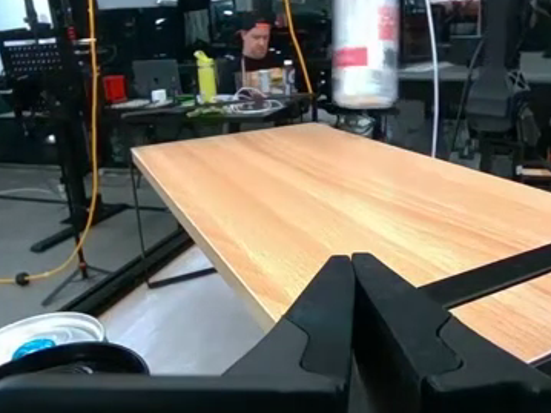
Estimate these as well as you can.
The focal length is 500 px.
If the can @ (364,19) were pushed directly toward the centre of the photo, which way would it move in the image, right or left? Left.
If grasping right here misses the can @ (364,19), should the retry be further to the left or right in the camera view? Right.
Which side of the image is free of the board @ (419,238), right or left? Left.
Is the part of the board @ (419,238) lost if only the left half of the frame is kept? Yes.
